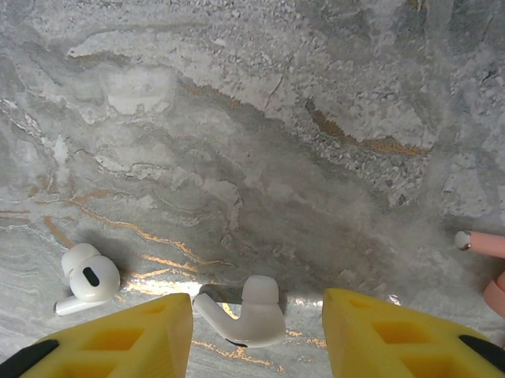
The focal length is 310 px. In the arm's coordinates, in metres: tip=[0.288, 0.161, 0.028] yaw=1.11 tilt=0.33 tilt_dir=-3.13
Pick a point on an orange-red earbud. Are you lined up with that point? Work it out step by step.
Orange-red earbud: pixel (483, 244)
Spot straight below the gripper: (262, 287)
Error right in the picture ≈ 0.067 m
Error up in the picture ≈ 0.018 m
Picture right, in the arm's axes = (cos(yaw), sin(yaw)) = (cos(1.11), sin(1.11)) = (0.445, 0.896)
Picture up, in the arm's axes = (-sin(yaw), cos(yaw)) = (-0.896, 0.445)
Move = error right × picture right + error up × picture up = 0.067 × (0.445, 0.896) + 0.018 × (-0.896, 0.445) = (0.014, 0.068) m
Goal = tip + move = (0.288, 0.161) + (0.014, 0.068) = (0.302, 0.229) m
Length of the move = √(0.014² + 0.068²) = 0.069 m
Lined up (within 0.02 m)? 0.069 ≥ 0.02, so no
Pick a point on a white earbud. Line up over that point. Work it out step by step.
White earbud: pixel (261, 321)
Spot straight below the gripper: (262, 287)
Error right in the picture ≈ 0.000 m
Error up in the picture ≈ -0.010 m
Picture right, in the arm's axes = (cos(yaw), sin(yaw)) = (cos(1.11), sin(1.11)) = (0.445, 0.896)
Picture up, in the arm's axes = (-sin(yaw), cos(yaw)) = (-0.896, 0.445)
Move = error right × picture right + error up × picture up = 0.000 × (0.445, 0.896) + (-0.010) × (-0.896, 0.445) = (0.009, -0.004) m
Goal = tip + move = (0.288, 0.161) + (0.009, -0.004) = (0.297, 0.157) m
Length of the move = √(0.009² + (-0.004)²) = 0.010 m
Lined up to begin with (within 0.02 m)? 0.010 < 0.02, so yes
